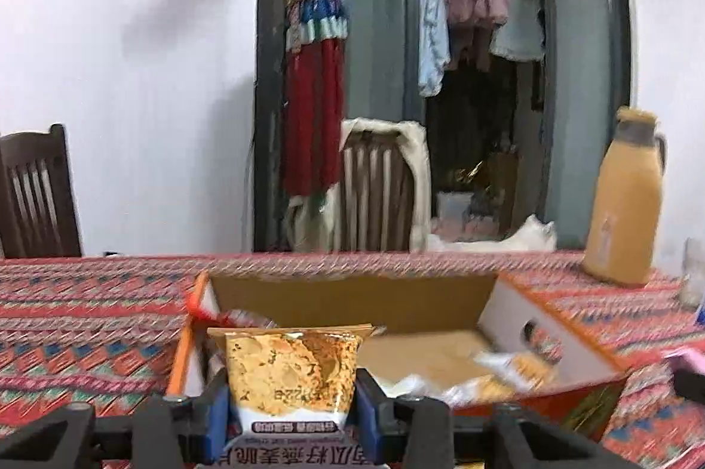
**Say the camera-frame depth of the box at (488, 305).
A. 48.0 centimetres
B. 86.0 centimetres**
A

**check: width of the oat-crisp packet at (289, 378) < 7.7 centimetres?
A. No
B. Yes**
B

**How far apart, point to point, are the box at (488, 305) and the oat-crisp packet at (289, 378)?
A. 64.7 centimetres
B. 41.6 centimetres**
B

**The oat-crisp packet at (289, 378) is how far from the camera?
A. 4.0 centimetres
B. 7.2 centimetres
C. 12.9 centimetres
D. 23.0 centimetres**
C

